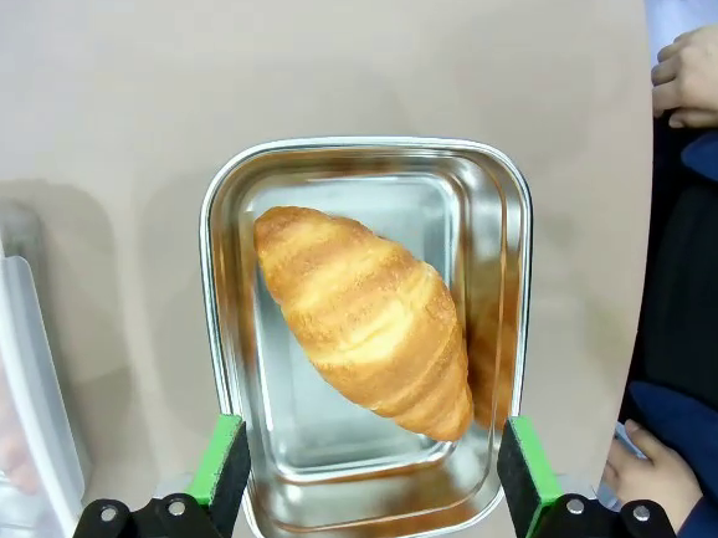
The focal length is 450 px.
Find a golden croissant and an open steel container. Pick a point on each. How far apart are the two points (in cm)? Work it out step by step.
Golden croissant: pixel (367, 321), depth ≈ 17.7 cm
Open steel container: pixel (225, 367), depth ≈ 16.5 cm
Difference in the image plane ≈ 5.7 cm
Depth difference = 17.7 − 16.5 = 1.2 cm
Total distance = √(difference in the image plane² + depth difference²) = √(5.7² + 1.2²) = 5.8 cm
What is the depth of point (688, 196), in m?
0.30
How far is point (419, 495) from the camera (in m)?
0.23
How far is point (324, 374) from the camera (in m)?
0.18
